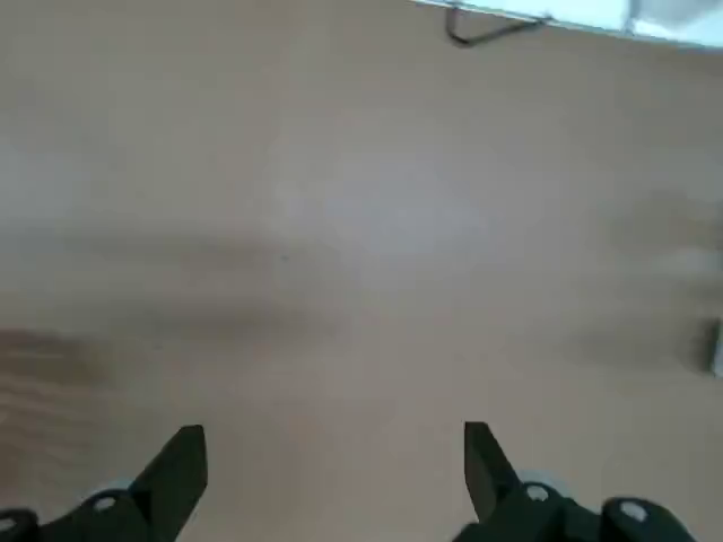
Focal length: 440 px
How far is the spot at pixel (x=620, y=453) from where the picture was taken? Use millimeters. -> approximately 563 millimeters
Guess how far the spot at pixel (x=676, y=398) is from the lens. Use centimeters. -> approximately 56.2 centimeters
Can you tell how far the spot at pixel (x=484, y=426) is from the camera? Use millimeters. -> approximately 127 millimeters
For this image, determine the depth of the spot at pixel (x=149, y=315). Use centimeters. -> approximately 48.8 centimeters
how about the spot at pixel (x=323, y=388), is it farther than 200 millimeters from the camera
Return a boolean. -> true
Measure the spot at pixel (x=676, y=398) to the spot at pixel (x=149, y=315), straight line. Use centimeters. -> approximately 65.9 centimeters
